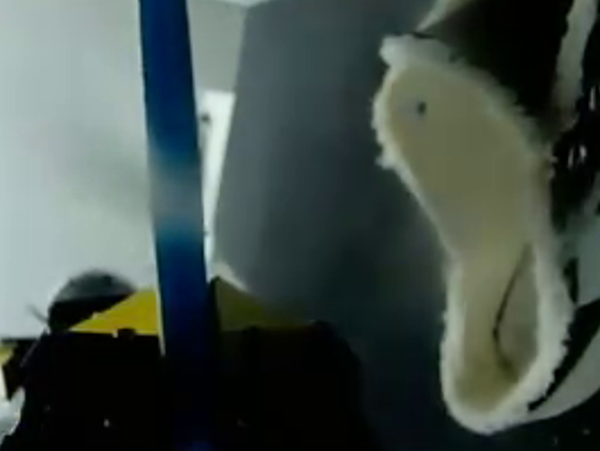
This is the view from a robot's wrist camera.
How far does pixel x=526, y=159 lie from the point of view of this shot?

10.5 centimetres

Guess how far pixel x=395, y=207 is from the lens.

33.0 centimetres

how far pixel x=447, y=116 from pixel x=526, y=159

6.9 centimetres

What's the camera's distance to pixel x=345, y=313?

37.9 centimetres

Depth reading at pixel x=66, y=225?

141.7 centimetres

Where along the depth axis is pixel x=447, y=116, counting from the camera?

16.9 centimetres

